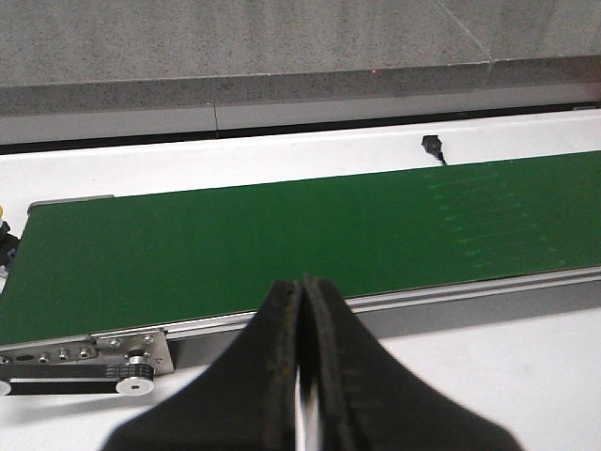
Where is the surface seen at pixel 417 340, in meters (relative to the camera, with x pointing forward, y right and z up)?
(0.425, 0.107, -0.125)

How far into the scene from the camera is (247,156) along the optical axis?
0.61 m

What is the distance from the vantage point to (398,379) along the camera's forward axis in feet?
0.24

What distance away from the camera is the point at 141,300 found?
1.207ft

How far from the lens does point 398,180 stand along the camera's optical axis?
476 millimetres

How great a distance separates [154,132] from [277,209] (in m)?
0.27

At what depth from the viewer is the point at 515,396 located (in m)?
0.39

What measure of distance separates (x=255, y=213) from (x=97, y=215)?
0.15m

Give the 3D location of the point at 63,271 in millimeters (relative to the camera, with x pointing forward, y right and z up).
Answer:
(388, -199, -55)

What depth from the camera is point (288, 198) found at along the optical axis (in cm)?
45.4

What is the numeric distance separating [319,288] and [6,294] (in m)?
0.36

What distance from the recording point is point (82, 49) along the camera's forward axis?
0.61 meters

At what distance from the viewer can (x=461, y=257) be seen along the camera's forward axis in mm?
404

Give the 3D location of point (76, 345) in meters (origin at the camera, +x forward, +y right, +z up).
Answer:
(0.342, -0.166, -0.103)

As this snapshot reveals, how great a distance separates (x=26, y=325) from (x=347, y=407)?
14.16 inches

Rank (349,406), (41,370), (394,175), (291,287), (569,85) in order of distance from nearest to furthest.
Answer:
(349,406) → (291,287) → (41,370) → (394,175) → (569,85)

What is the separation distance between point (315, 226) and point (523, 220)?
0.20 meters

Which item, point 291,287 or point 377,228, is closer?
point 291,287

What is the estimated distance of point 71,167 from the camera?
584 mm

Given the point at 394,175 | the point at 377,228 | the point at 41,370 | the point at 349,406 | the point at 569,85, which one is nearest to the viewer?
the point at 349,406

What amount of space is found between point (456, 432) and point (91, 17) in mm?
770

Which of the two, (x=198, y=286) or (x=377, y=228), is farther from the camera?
(x=377, y=228)

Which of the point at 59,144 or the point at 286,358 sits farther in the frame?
the point at 59,144
